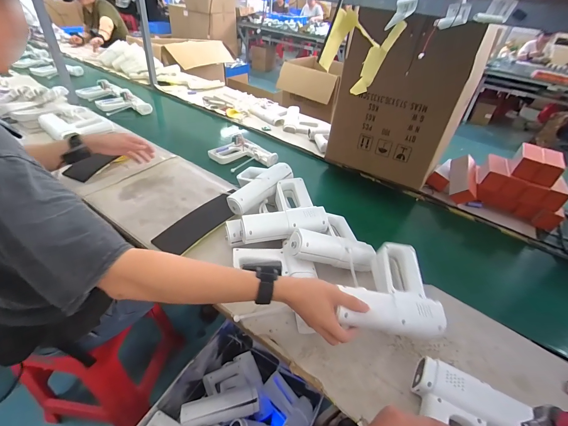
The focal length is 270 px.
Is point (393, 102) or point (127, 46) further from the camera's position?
point (127, 46)

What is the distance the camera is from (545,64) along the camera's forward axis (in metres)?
2.002

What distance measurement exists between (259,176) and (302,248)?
29.0 centimetres

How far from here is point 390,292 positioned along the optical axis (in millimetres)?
508

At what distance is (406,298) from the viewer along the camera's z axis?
0.489 m

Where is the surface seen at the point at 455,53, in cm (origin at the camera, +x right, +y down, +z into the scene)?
(41.8, -38.9, 66.5)

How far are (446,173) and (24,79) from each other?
202.3 centimetres

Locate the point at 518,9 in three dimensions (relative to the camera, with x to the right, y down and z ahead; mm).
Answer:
(304, -265, 354)

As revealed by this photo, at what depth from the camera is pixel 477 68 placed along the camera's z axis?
37.97 inches

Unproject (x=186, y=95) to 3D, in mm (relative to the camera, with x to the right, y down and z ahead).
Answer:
(-513, -624, 1446)

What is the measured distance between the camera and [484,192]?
1008 millimetres

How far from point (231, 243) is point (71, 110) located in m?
0.910

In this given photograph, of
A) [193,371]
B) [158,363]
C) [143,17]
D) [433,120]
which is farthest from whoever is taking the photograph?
[143,17]

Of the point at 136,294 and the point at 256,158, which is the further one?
the point at 256,158

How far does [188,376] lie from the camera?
87.2cm

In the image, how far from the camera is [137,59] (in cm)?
168.5

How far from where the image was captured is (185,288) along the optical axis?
15.49 inches

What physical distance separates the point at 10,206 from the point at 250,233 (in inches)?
14.97

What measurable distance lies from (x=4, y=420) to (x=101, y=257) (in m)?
1.107

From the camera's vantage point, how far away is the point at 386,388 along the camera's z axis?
48.0cm

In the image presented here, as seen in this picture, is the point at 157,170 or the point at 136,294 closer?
the point at 136,294

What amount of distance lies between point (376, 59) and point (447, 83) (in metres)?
0.353

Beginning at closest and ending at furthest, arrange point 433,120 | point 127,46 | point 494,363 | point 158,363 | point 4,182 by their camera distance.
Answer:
point 4,182 < point 494,363 < point 433,120 < point 158,363 < point 127,46
